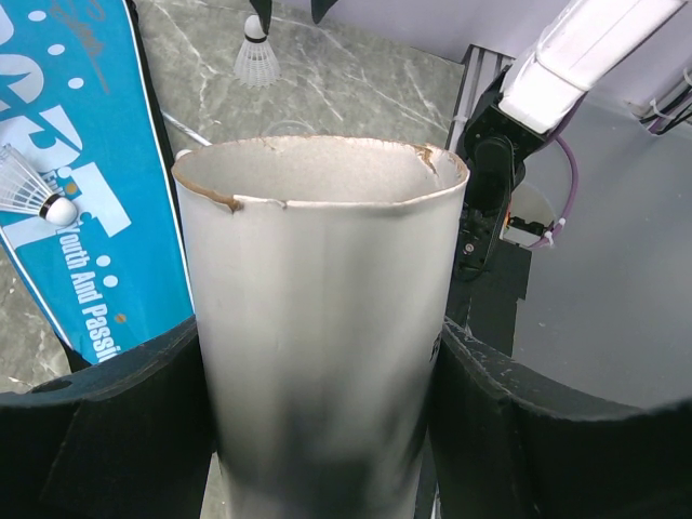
1. Compute the norm of the vector from pixel x=24, y=361 to pixel x=646, y=108. [centimetres]
86.2 cm
2. Can you tell how far pixel x=112, y=343 is from the camera? [centimetres]
35.9 cm
3. Compute the depth of pixel x=646, y=108 in camera coordinates. [centimetres]
64.8 cm
